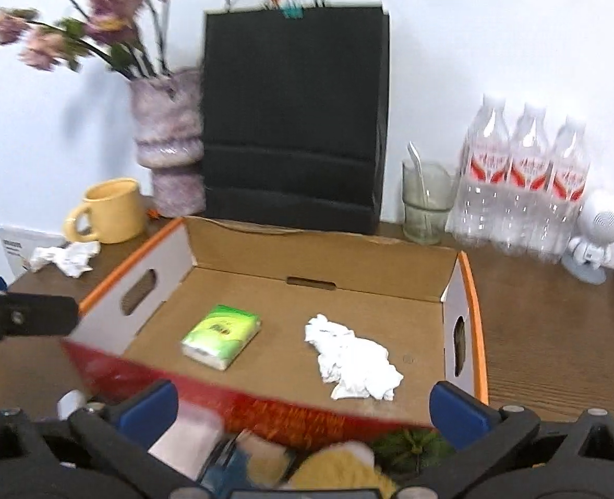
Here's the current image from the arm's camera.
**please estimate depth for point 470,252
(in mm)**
536 millimeters

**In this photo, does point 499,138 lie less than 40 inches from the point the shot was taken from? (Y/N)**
Y

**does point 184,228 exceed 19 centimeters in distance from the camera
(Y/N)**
Y

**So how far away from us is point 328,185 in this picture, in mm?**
510 millimeters

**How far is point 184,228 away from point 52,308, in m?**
0.315 meters

